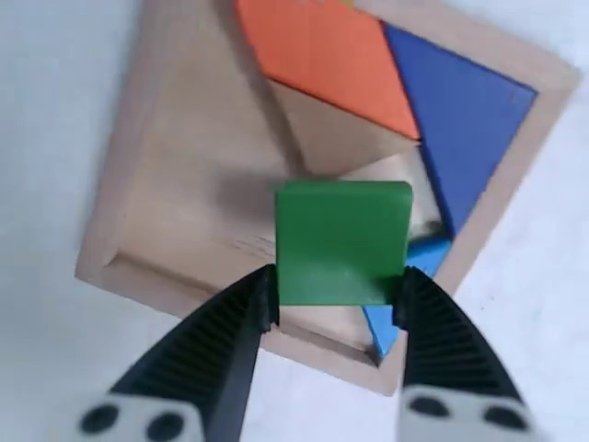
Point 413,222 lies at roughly 13.6 centimetres from the camera.
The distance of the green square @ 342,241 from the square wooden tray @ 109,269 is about 8.4 centimetres.
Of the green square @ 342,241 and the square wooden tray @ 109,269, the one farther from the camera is the square wooden tray.
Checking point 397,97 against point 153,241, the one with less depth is point 397,97.
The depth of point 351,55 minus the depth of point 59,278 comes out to -3.1 centimetres.
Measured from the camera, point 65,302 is 14.8 centimetres away.
